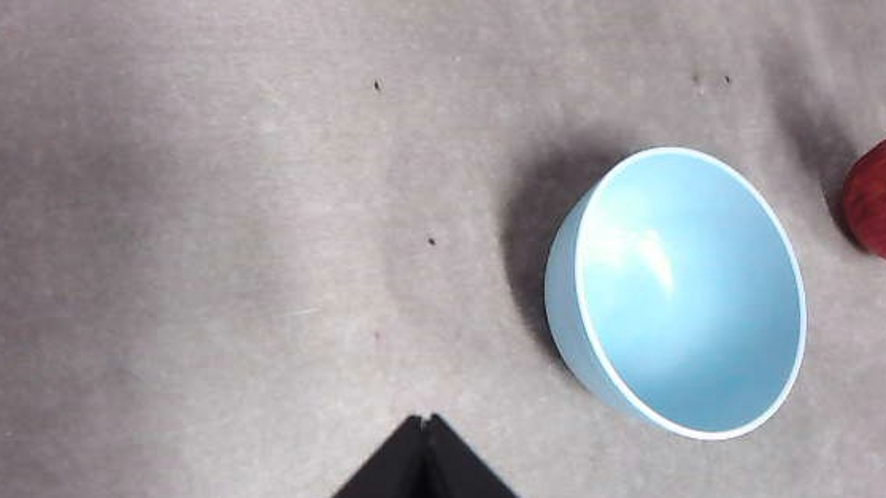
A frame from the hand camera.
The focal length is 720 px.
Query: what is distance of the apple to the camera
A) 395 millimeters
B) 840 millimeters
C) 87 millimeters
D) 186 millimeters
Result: A)
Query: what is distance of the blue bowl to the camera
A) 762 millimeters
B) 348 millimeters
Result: B)
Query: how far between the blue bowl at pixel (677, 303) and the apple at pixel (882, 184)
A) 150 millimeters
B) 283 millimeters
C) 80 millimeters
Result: A)
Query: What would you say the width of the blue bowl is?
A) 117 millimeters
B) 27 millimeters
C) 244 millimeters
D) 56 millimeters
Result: A)
